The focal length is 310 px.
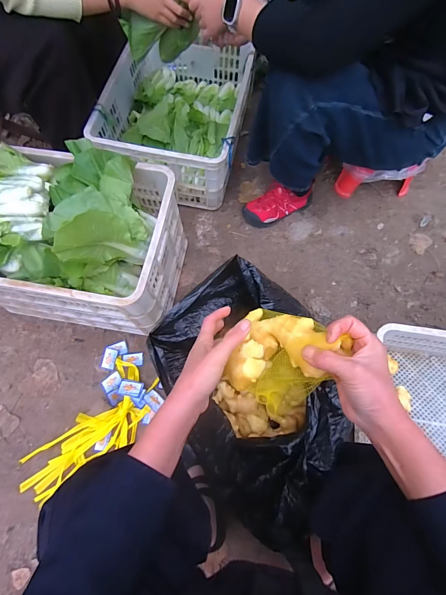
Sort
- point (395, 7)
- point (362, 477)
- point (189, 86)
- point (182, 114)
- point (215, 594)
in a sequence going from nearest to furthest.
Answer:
point (215, 594), point (362, 477), point (395, 7), point (182, 114), point (189, 86)

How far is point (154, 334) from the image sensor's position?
57.3 centimetres

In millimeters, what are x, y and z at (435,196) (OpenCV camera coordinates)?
(748, -354, 1079)

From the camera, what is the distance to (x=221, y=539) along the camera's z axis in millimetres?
654

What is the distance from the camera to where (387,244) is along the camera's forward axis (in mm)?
1009

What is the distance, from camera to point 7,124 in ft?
3.305

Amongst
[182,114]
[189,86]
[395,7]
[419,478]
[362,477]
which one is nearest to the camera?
[419,478]

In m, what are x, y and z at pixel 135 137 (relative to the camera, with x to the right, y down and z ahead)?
(-0.301, -0.549, 1.053)

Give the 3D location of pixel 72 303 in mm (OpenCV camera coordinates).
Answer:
(-356, 14, 727)

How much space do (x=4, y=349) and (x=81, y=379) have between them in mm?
248

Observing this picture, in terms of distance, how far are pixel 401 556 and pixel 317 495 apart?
15.8 cm

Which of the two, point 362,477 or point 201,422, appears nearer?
point 362,477

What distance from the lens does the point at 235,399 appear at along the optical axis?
29.05 inches

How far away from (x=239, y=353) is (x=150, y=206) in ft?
2.131

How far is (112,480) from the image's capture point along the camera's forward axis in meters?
0.315

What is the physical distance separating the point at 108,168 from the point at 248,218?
0.499m

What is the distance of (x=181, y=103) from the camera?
1.099 m

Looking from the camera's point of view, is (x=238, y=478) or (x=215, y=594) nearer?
(x=215, y=594)

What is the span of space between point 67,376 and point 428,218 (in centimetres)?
124.5

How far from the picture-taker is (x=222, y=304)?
65.5 centimetres

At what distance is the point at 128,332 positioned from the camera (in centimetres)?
89.4

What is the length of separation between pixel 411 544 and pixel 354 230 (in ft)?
2.901

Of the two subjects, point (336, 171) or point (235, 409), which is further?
point (336, 171)
